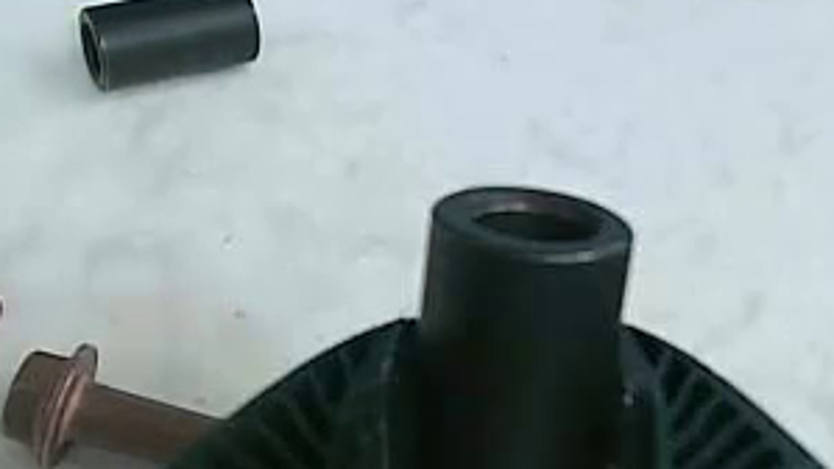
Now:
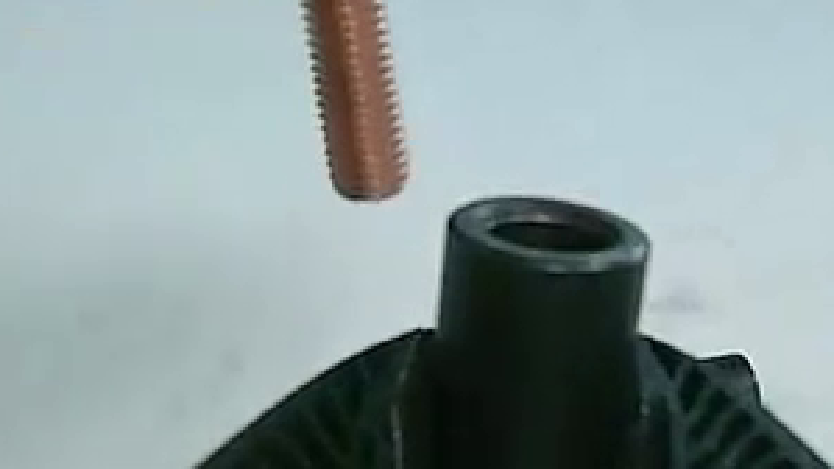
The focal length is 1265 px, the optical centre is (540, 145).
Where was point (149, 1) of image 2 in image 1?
out of view
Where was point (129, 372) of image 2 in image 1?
out of view
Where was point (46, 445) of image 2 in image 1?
out of view
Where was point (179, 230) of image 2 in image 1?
out of view
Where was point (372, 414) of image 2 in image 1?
on the gripper
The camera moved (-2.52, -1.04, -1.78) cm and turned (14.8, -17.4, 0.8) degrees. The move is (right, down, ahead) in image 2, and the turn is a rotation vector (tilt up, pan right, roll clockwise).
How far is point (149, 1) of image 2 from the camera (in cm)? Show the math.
Match in image 1: out of view, so can't triangulate
Depth ≈ 48.4 cm
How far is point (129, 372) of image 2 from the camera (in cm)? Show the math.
Match in image 1: out of view, so can't triangulate
Depth ≈ 31.1 cm
